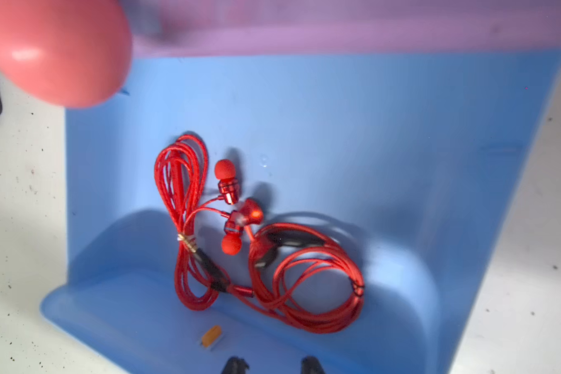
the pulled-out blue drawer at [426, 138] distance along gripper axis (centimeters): 6
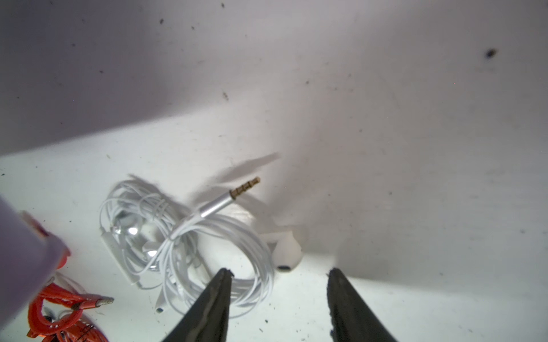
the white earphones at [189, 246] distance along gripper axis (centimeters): 2
